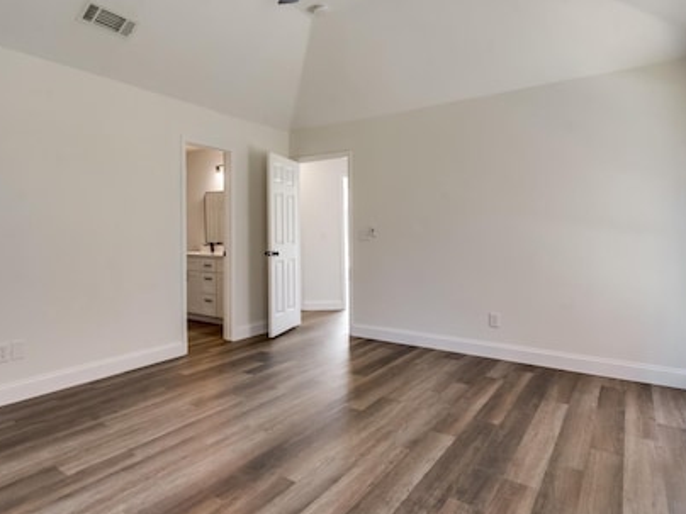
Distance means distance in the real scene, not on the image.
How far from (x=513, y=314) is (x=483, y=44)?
7.74 ft

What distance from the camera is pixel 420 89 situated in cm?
424

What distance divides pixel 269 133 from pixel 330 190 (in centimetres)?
226

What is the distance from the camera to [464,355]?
14.1 ft

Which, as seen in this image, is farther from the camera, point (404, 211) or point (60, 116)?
point (404, 211)

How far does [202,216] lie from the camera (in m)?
6.22

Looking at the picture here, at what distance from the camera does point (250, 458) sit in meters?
2.26

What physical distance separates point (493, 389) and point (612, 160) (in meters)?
2.05

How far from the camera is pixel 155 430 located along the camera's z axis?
2544 millimetres

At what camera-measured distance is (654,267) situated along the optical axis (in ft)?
11.8

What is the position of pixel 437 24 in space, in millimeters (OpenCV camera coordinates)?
(757, -1924, 3584)

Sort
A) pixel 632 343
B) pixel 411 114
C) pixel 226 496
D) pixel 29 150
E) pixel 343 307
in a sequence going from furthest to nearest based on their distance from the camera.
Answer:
1. pixel 343 307
2. pixel 411 114
3. pixel 632 343
4. pixel 29 150
5. pixel 226 496

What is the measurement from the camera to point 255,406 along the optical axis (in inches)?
116

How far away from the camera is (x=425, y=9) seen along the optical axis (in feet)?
11.4

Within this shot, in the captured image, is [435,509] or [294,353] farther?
[294,353]

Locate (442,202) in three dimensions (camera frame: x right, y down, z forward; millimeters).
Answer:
(958, -552, 4406)

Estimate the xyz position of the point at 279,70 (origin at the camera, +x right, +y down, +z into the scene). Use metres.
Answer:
(-0.65, -1.88, 4.22)

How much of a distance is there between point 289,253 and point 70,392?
8.82 feet

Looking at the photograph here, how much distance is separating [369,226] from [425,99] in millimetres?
1421

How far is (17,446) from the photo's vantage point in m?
2.28

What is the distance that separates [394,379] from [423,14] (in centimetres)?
295

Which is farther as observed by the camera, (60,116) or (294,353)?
(294,353)

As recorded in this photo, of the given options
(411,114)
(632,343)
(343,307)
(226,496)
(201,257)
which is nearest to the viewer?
(226,496)
